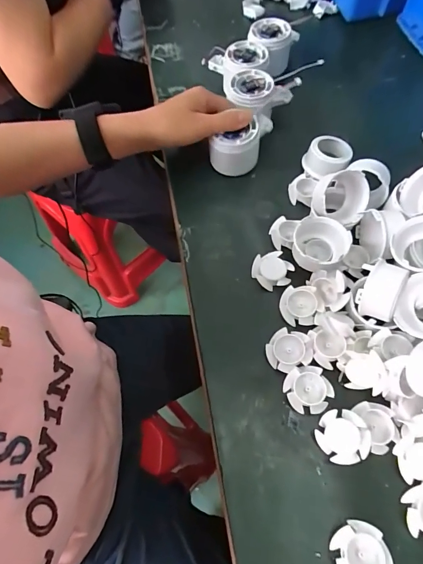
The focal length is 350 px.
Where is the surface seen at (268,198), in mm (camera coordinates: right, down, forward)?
(66, -97, 418)

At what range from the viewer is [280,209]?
0.407 m

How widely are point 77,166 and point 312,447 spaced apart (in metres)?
0.367

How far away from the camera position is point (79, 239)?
886 mm

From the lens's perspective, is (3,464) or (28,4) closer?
(3,464)

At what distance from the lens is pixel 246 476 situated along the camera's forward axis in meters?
0.292

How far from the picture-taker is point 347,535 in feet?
0.856

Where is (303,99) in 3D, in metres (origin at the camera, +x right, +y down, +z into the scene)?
(0.119, -0.236, 0.467)

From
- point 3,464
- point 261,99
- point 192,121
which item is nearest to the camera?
point 3,464

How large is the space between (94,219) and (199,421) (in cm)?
56.3

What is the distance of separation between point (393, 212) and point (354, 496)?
0.262 metres

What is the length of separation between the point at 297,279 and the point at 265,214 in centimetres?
9.3

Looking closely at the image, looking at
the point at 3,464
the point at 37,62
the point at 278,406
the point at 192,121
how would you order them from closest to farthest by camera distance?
the point at 3,464, the point at 278,406, the point at 192,121, the point at 37,62

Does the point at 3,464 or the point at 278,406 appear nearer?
the point at 3,464

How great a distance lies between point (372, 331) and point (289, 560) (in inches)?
7.87

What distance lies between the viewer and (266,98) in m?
0.430

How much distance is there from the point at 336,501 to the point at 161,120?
1.268ft

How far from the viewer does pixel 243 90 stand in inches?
16.99

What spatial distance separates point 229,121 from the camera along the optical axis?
384 millimetres

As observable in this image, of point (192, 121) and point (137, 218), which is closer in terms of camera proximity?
point (192, 121)

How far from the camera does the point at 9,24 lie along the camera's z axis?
0.474 m

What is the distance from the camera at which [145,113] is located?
0.371 meters

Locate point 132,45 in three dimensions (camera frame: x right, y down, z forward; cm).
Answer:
(-26.3, -78.5, 119.1)
